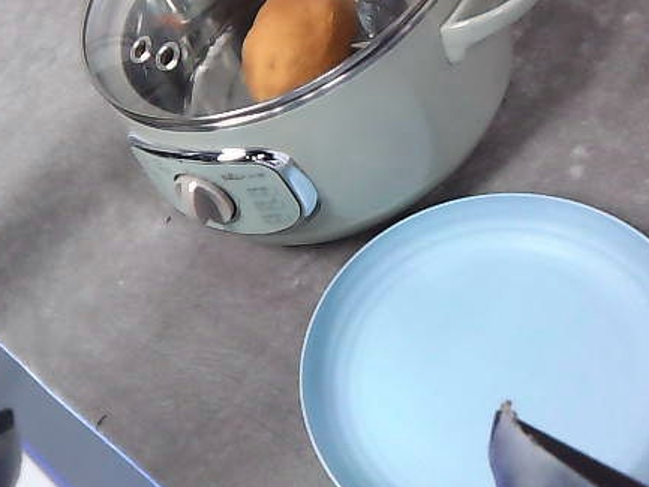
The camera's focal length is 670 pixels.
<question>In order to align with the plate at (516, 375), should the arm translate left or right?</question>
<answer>right</answer>
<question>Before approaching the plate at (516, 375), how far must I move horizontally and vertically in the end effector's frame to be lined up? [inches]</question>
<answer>right: 5.4 in, down: 3.7 in</answer>
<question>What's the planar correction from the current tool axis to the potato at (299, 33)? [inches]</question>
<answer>right: 1.0 in, up: 2.9 in</answer>
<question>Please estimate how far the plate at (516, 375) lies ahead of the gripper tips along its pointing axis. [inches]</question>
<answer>roughly 7.9 in</answer>
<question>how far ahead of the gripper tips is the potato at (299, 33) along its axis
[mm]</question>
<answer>roughly 314 mm</answer>
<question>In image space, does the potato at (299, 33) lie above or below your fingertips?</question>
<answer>above</answer>
